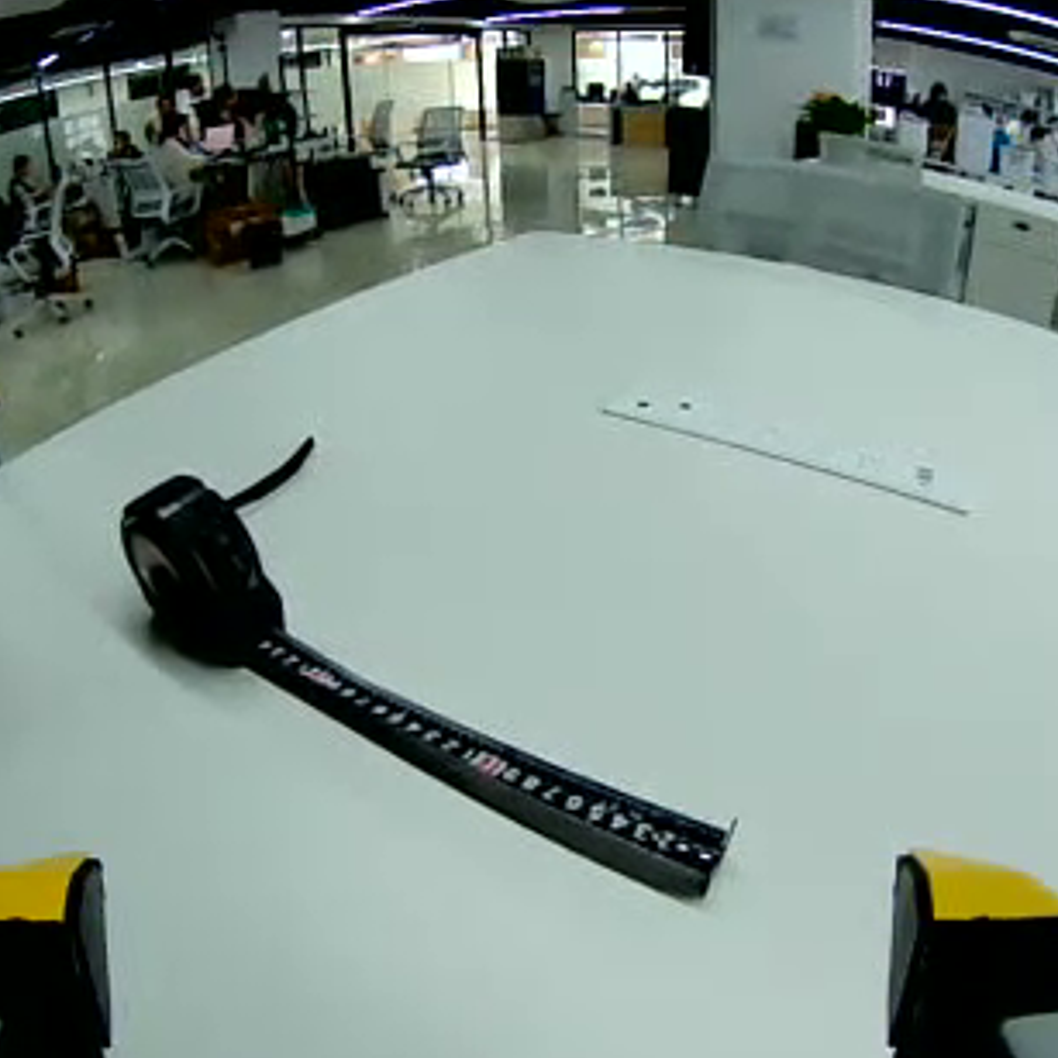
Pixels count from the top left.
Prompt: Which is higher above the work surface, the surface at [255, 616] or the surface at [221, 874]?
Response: The surface at [255, 616]

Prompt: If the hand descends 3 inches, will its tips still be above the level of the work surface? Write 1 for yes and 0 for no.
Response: 1

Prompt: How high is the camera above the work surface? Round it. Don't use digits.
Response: Ten inches

